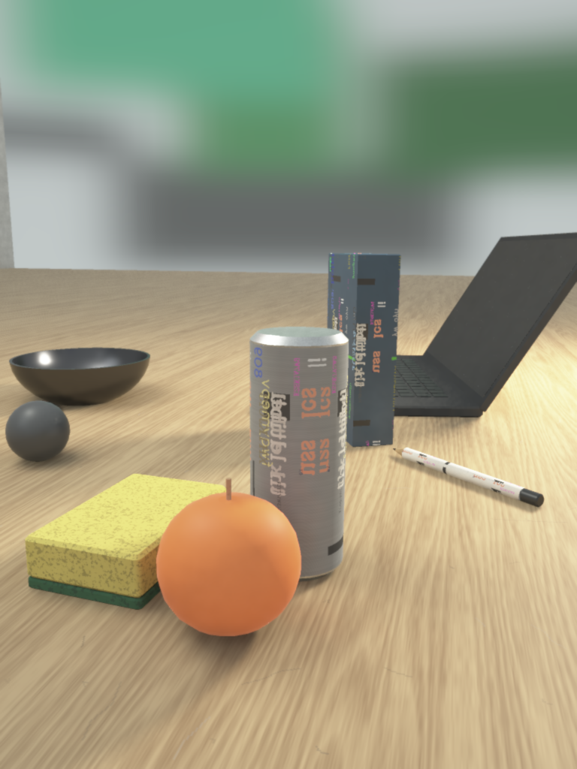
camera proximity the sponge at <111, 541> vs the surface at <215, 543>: The surface at <215, 543>.
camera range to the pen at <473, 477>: 50.2 cm.
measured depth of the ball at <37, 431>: 52.6 cm.
